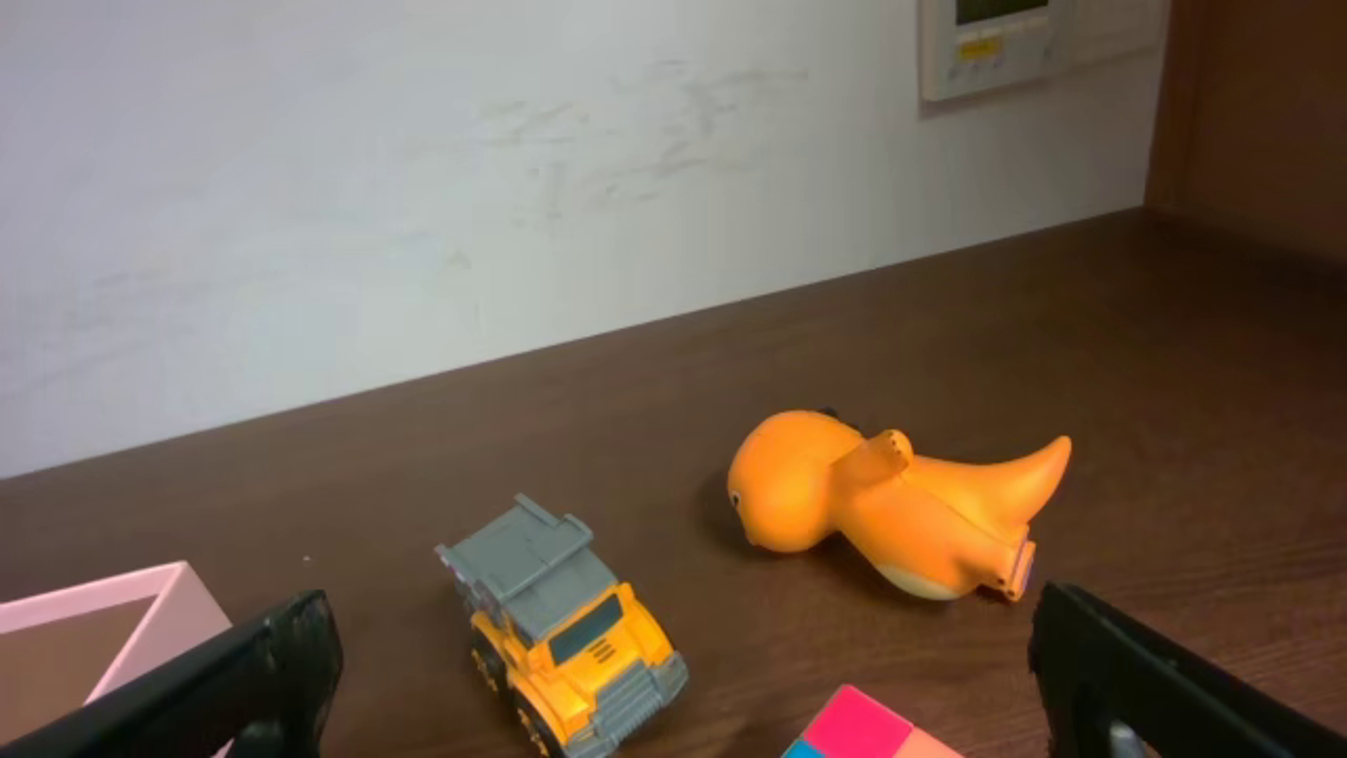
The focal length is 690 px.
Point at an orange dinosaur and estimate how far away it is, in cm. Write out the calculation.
Location: (933, 514)
Edges: (732, 491), (1027, 520)
Apparent size = sqrt((1027 - 732)^2 + (520 - 491)^2) = 296 px
Physical size ≈ 12.7 cm
Depth = focal length * physical size / apparent size = 690 * 12.7 / 296 = 29.6 cm
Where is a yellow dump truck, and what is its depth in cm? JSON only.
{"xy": [577, 660], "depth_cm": 25.5}
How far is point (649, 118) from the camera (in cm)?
57.1
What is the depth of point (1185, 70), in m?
0.62
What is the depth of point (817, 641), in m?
0.29
